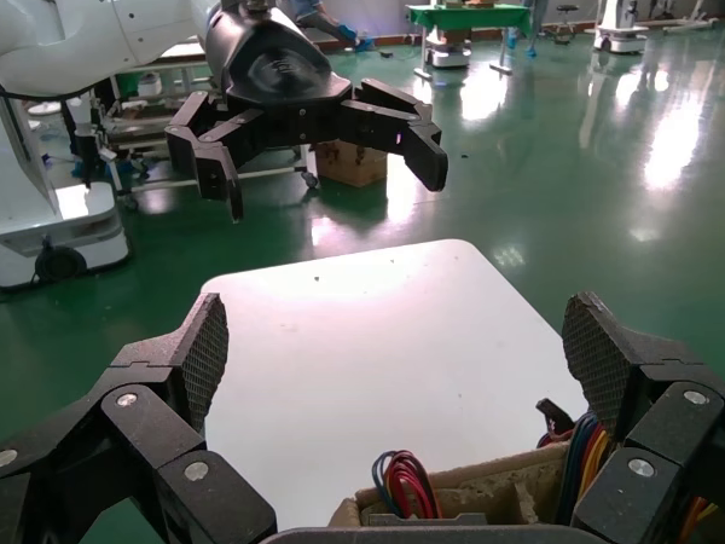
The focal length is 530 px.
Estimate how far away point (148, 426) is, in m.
0.09
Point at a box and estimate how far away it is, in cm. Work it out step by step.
Pixel: (349, 165)
Edges: (315, 155), (386, 173)
Apparent size = sqrt((386 - 315)^2 + (173 - 155)^2) = 73 px
Real size: about 40.8 cm
Depth = focal length * real size / apparent size = 530 * 40.8 / 73 = 296.2 cm
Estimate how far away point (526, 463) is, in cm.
34.5
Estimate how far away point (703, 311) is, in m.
1.94
